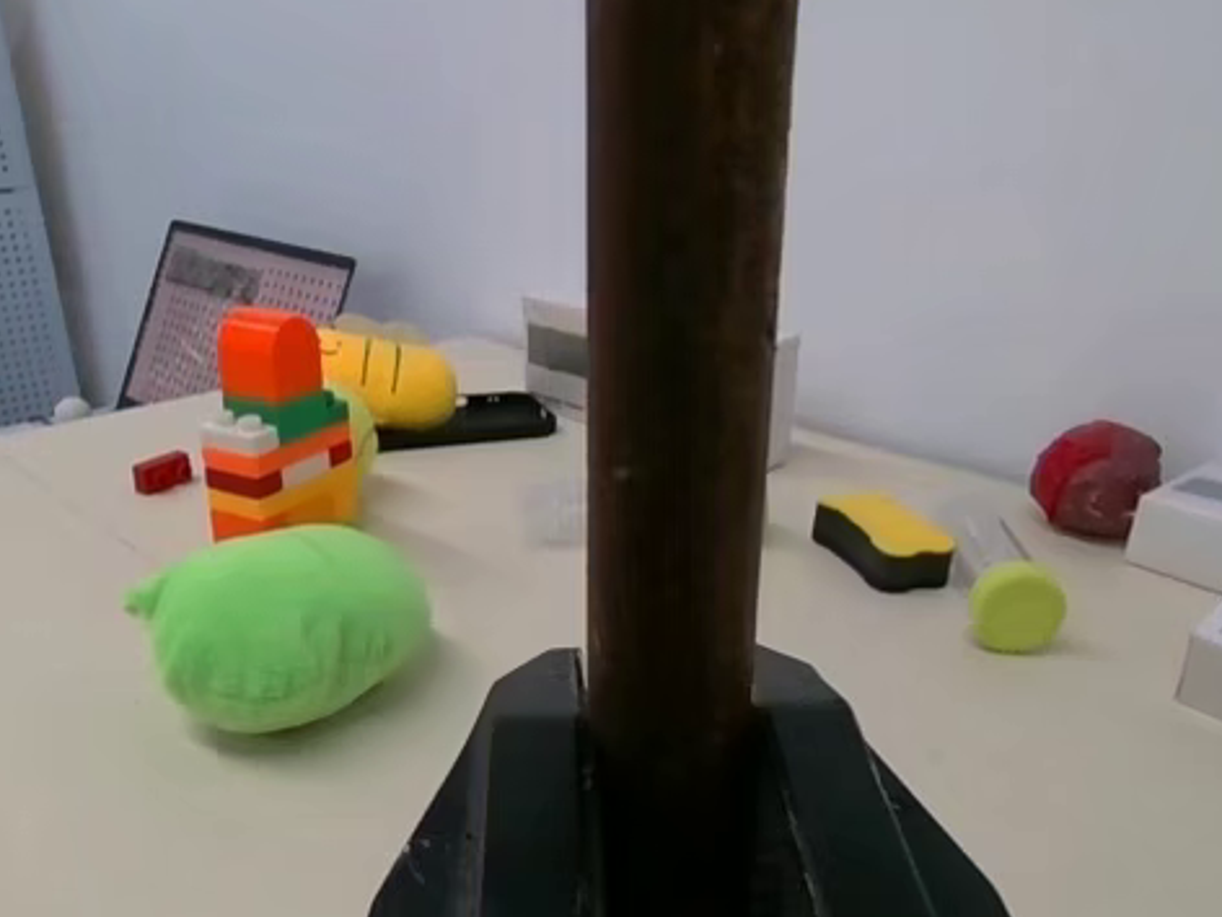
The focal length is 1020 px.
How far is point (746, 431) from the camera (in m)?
0.070
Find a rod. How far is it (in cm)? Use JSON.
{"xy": [689, 37], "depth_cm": 6.1}
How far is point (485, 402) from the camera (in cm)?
68.4
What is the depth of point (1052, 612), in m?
0.399
